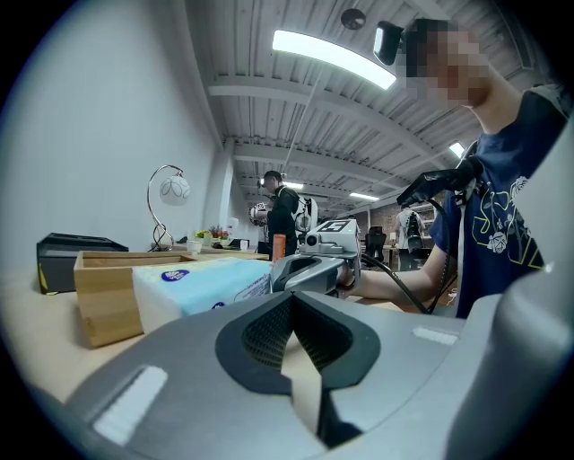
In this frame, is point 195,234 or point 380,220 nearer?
point 195,234

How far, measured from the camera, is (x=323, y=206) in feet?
15.566

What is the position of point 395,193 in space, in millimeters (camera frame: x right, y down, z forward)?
(3841, -1223, 3997)

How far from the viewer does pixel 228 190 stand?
2.703 meters

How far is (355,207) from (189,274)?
548.9cm

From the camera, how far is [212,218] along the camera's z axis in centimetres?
229.3

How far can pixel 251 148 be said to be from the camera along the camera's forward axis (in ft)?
9.089

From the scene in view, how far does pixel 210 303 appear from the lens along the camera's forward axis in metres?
0.072

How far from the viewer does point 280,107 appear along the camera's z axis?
1817 mm

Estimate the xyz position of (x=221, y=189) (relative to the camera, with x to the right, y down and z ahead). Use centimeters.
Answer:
(-127.2, -73.7, 236.3)

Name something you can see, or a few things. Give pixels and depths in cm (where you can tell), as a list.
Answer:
- container (112, 288)
- tissue pack (202, 287): 7.9 cm

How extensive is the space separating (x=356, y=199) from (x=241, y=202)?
417.3cm

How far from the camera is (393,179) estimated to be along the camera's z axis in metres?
3.487

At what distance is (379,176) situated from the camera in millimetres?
3393

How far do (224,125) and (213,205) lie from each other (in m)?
1.597

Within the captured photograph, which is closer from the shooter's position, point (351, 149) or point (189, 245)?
point (189, 245)

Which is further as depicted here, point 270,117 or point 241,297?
point 270,117

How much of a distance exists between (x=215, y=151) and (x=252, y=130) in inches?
33.51
